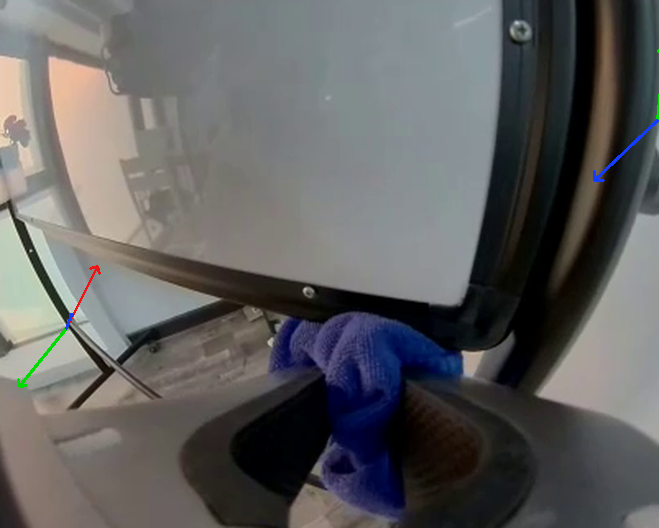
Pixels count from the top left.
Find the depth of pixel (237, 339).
Estimated at 47 inches.

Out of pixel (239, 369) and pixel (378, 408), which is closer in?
Closer: pixel (378, 408)

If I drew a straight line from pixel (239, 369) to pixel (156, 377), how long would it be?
Approximately 17 inches.

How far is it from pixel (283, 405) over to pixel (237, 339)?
My estimate is 49 inches.

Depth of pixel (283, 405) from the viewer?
3 inches or so.

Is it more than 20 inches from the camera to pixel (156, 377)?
Yes.

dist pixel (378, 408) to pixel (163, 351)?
Estimated: 56 inches.

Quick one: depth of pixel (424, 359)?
4 inches from the camera.

